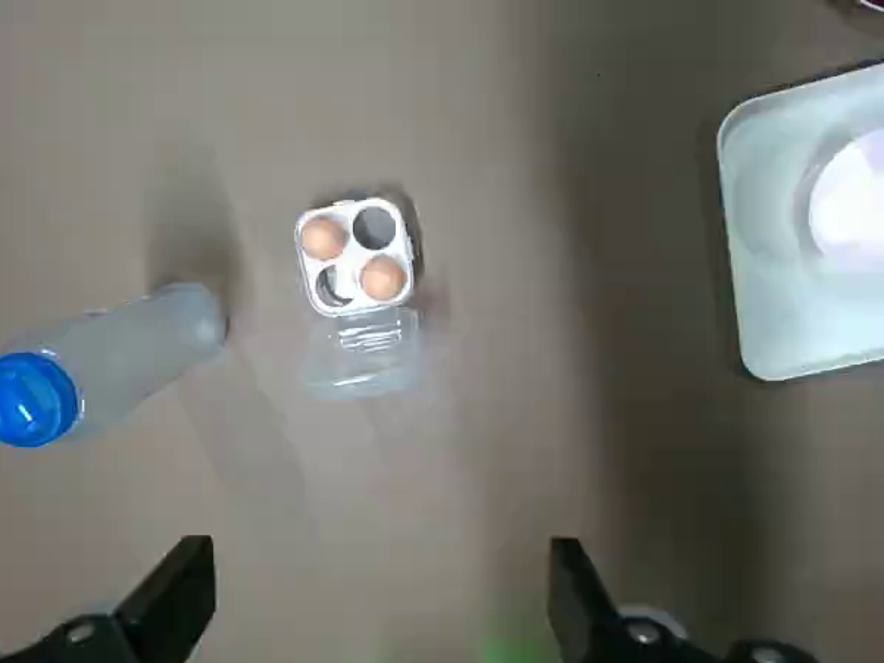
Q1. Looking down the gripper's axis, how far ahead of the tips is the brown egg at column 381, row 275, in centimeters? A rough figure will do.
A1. 38 centimeters

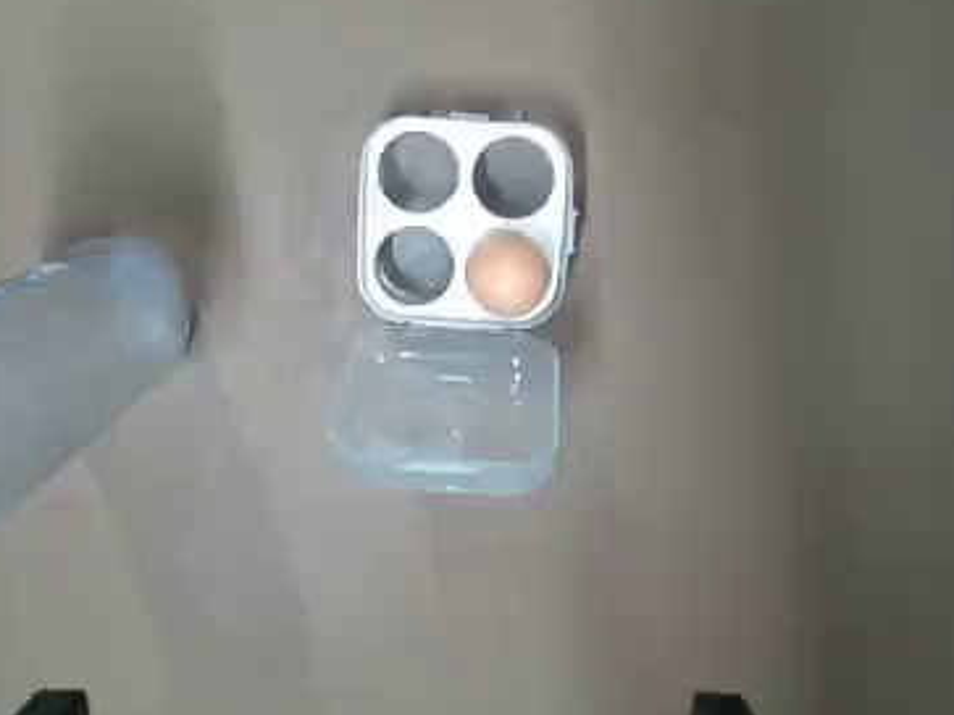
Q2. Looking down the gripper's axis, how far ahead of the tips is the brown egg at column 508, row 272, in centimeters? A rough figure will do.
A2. 35 centimeters

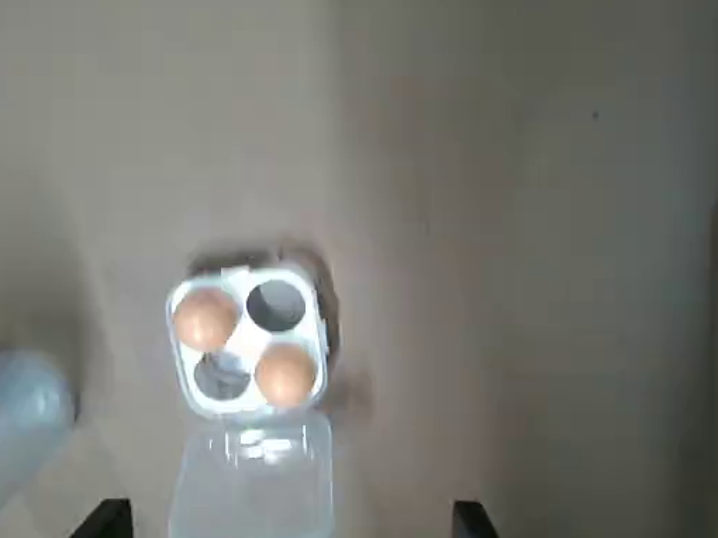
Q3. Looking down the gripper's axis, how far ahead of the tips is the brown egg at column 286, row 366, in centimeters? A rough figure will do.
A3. 22 centimeters

